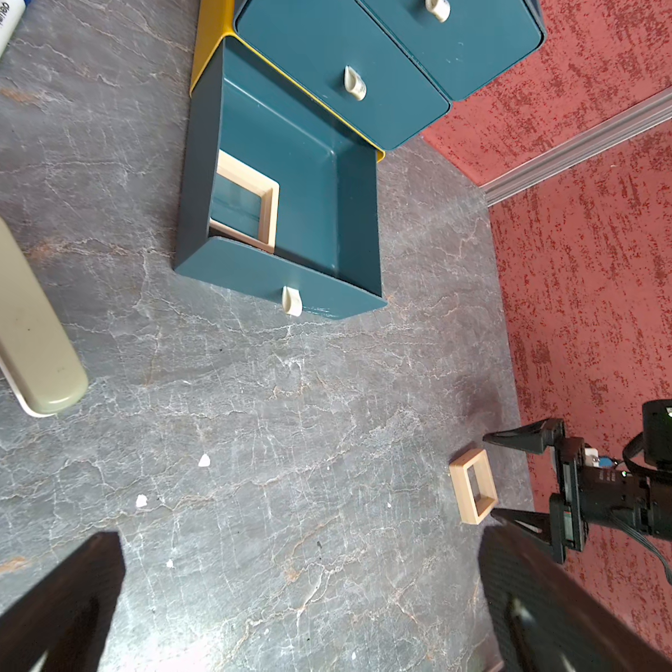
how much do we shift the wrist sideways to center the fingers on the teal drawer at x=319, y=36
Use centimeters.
1.4cm to the right
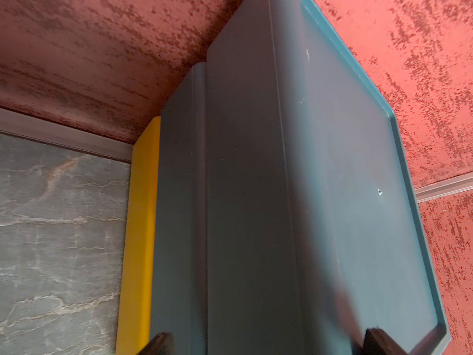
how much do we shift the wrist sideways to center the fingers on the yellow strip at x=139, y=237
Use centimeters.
11.0cm to the left
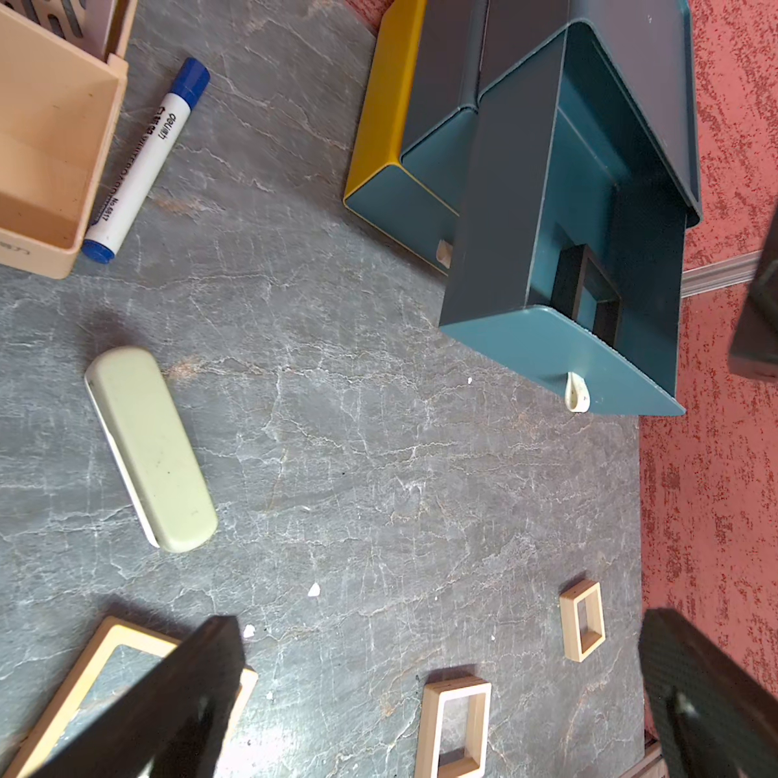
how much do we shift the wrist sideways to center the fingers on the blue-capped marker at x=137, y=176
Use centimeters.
17.8cm to the left
